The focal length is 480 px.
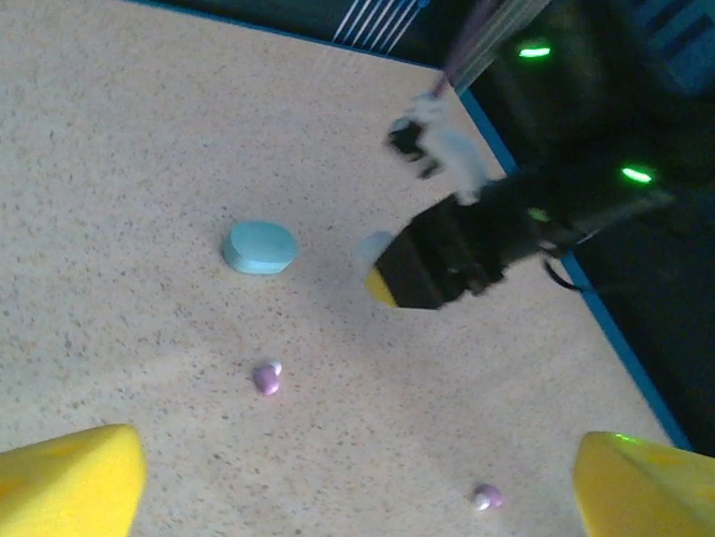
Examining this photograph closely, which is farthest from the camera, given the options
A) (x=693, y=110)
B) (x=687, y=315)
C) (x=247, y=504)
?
(x=687, y=315)

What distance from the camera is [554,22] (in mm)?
246

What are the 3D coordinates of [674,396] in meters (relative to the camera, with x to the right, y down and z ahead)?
(0.450, 0.181, 0.681)

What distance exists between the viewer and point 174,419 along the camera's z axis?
30.9 cm

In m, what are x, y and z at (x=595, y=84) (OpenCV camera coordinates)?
(0.122, -0.094, 0.248)

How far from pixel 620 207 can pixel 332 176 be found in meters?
0.315

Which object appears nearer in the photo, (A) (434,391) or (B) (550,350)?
(A) (434,391)

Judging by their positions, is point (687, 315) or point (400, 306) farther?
point (687, 315)

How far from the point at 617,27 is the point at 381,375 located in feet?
0.986

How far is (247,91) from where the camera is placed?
516mm

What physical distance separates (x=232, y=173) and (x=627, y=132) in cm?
32.1

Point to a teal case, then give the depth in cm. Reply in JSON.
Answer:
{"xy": [260, 247], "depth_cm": 39.1}

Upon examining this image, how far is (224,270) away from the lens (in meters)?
0.388

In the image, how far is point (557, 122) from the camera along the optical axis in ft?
0.861

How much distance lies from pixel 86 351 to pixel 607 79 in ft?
1.111

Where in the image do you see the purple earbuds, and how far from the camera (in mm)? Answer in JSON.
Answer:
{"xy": [267, 377], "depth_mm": 349}

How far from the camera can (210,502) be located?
0.296m

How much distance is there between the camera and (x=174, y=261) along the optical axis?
36.7 cm

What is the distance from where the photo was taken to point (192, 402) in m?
0.322
